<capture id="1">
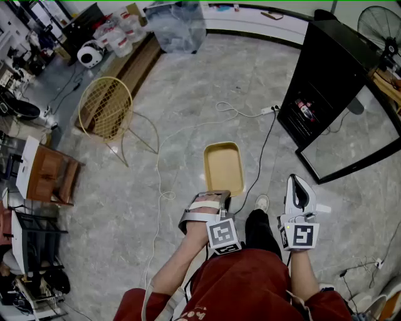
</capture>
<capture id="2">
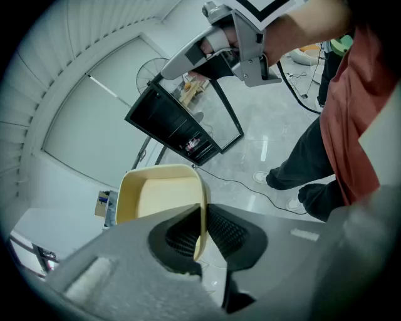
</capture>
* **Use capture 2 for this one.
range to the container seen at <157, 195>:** 155 mm
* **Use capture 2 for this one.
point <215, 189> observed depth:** 1053 mm
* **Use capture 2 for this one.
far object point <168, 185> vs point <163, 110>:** point <163, 110>
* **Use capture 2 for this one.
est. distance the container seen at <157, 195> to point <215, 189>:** 972 mm
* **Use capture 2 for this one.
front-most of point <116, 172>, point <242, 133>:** point <242, 133>
